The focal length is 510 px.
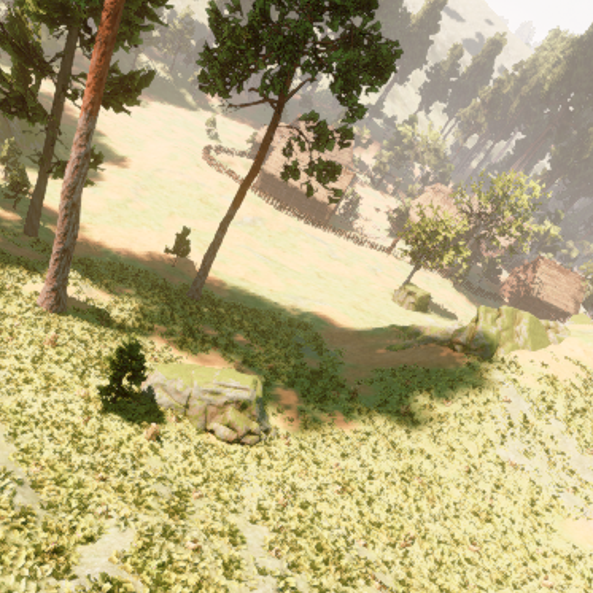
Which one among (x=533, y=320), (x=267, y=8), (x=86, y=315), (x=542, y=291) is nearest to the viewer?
(x=267, y=8)

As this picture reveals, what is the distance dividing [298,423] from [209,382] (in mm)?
5667

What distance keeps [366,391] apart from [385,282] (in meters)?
35.3

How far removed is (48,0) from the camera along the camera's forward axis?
88.9ft

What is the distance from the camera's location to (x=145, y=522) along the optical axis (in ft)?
45.1

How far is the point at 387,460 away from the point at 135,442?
40.0 feet

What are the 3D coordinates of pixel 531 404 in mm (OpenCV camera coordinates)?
(12488, 6064, 29085)

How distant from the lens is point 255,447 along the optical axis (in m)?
22.7

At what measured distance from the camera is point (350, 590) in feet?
50.9

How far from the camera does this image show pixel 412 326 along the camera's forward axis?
39.4 m

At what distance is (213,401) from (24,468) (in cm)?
924

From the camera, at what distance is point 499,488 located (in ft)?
80.1

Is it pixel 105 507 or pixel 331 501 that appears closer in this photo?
pixel 105 507

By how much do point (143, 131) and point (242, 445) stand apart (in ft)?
209

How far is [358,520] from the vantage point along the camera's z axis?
2003 cm

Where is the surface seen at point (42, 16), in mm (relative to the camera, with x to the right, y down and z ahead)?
(-14043, -15118, 28067)

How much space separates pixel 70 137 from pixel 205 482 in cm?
5354

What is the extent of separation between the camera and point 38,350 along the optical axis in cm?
2204

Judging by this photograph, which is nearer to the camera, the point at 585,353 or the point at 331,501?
the point at 331,501

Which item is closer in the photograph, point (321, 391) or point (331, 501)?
point (331, 501)

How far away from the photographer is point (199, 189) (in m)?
62.5

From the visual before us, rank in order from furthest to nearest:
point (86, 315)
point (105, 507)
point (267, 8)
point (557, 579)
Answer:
point (86, 315), point (267, 8), point (557, 579), point (105, 507)

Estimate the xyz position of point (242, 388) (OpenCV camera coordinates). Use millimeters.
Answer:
(-2549, 4256, 22630)
